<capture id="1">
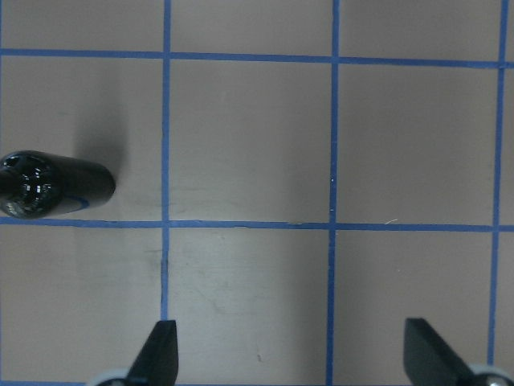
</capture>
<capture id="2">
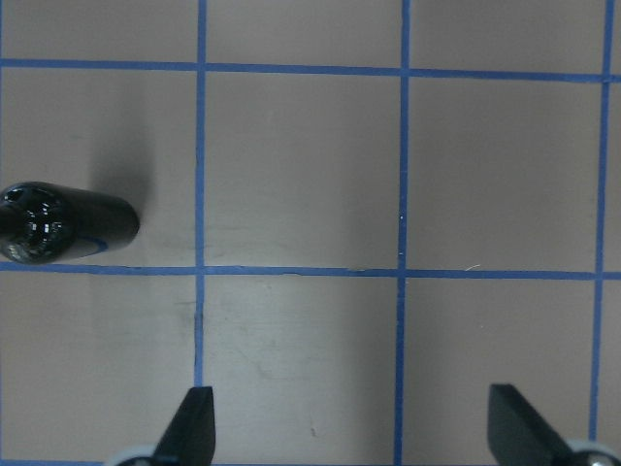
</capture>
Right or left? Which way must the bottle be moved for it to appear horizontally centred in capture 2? right
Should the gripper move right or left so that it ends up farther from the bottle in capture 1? right
